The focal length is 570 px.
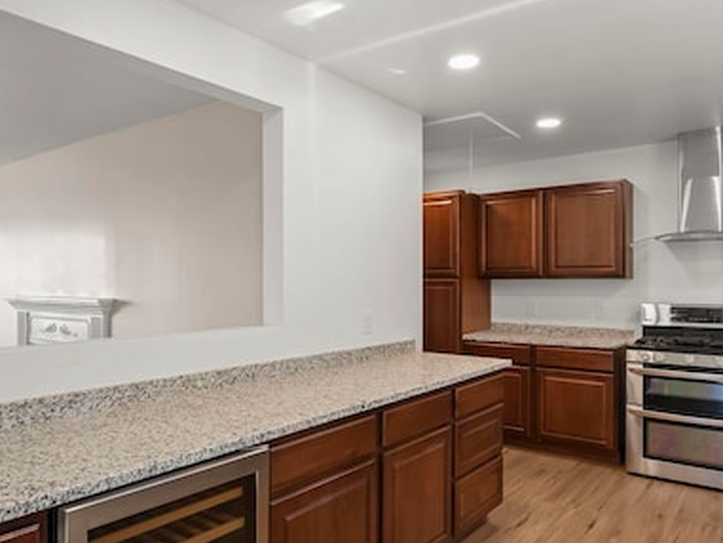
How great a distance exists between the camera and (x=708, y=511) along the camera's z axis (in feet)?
11.1

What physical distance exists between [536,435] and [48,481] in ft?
12.8

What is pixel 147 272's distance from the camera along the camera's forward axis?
4.17 m

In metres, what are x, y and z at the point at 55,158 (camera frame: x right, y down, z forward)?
(-2.77, -1.02, 5.15)

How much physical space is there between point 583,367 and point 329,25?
3083 mm

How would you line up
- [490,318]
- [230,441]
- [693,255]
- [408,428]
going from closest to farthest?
[230,441], [408,428], [693,255], [490,318]

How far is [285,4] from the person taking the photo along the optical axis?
2.32 m

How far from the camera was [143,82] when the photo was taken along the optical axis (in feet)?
10.6

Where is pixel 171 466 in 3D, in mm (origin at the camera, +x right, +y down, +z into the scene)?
(-488, 501, 1453)

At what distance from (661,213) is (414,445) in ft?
10.8

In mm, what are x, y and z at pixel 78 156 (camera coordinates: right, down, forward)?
(-2421, -981, 4856)

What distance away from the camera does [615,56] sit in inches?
110

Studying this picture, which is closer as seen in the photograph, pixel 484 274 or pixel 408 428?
pixel 408 428

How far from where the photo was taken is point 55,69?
10.1 feet

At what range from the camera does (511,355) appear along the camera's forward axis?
4.56m

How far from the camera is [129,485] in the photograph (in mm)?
1378

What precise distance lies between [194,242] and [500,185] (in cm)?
297

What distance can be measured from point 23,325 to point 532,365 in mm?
4830

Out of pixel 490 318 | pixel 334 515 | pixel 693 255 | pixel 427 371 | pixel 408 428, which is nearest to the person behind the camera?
pixel 334 515

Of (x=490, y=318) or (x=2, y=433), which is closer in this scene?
(x=2, y=433)

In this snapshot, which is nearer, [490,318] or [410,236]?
[410,236]

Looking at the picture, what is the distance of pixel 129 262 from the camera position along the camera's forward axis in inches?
170

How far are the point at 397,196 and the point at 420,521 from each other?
1.87 meters
